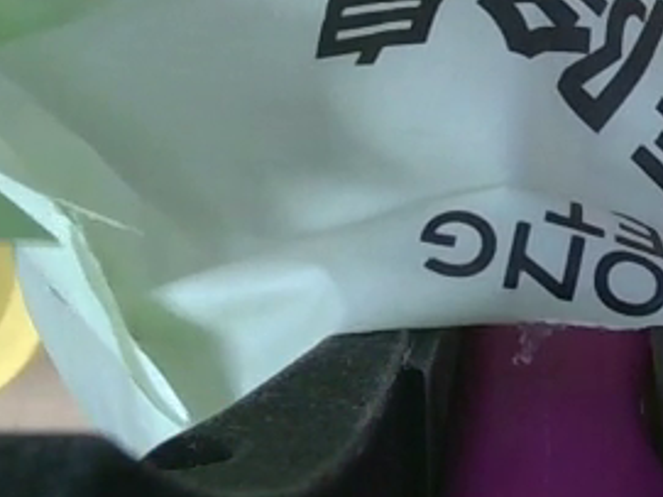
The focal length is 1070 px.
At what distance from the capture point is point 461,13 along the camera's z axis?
124 millimetres

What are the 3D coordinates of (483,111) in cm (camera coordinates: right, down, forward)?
(1.7, -1.5, 11.9)

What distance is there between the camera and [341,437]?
8.0 cm

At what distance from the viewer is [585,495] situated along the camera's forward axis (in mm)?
94

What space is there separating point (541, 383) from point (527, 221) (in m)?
0.017

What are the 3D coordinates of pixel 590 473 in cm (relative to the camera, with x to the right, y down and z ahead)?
(2.4, 2.0, 9.6)

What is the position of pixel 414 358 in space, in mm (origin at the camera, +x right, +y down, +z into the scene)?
(8, 10, 98)

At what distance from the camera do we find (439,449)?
10.1 cm

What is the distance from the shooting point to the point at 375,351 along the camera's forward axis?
102 millimetres

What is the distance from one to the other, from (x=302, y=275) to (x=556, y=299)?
1.05 inches

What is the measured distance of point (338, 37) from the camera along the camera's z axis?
129mm

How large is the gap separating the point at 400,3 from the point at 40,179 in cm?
4.6

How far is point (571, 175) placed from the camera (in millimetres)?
117

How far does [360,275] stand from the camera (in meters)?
0.112

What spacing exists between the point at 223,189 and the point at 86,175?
0.017 m

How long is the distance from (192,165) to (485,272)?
0.039 m

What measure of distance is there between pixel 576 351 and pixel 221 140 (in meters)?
0.049

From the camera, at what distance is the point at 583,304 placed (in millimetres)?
107
